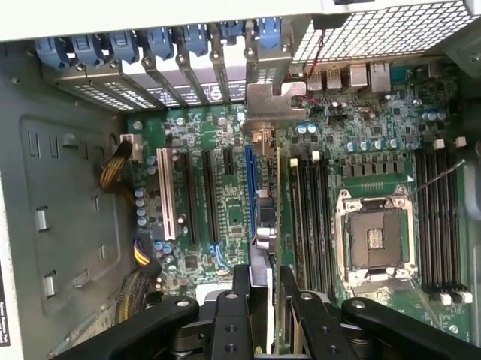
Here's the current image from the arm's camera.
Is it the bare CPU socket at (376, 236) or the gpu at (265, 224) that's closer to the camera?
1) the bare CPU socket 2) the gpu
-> 2) the gpu
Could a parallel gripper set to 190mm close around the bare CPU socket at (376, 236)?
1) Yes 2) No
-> 1) Yes
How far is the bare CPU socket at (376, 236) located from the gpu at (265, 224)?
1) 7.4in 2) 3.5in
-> 1) 7.4in
